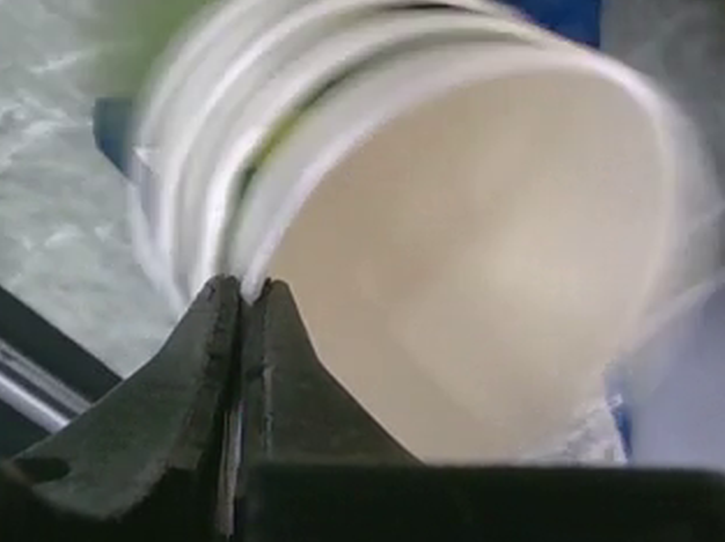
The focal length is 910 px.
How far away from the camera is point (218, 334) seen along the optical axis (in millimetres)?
115

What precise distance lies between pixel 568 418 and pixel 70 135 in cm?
22.3

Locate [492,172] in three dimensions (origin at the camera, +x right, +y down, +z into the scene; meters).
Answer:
(0.023, -0.018, 0.166)

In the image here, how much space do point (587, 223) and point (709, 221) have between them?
276 millimetres

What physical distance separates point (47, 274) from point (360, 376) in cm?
23.0

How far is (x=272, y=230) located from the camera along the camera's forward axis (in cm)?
13.0

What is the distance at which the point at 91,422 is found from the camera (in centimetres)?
8.8

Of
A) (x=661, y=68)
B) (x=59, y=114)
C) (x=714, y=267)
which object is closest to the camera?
(x=59, y=114)

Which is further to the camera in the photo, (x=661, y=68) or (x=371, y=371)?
(x=661, y=68)

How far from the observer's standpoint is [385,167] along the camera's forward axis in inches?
6.25

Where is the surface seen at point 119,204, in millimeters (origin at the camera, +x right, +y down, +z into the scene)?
(-95, -26, 350)

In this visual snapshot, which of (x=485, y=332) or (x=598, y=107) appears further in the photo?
(x=485, y=332)

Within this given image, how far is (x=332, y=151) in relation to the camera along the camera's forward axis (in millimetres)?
127

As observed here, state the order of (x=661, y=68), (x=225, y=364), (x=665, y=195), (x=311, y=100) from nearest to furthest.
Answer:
(x=225, y=364)
(x=311, y=100)
(x=665, y=195)
(x=661, y=68)

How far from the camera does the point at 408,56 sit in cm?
13.8

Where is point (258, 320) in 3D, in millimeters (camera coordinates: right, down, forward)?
(-14, 6, 122)

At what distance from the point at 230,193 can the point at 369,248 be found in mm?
32

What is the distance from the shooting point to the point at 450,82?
0.430 ft

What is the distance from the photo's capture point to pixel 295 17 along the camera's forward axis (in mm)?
153

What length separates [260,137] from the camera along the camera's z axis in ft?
0.459

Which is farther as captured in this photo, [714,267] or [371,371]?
[714,267]

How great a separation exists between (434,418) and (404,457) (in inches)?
3.92

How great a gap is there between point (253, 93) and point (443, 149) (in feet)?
0.118
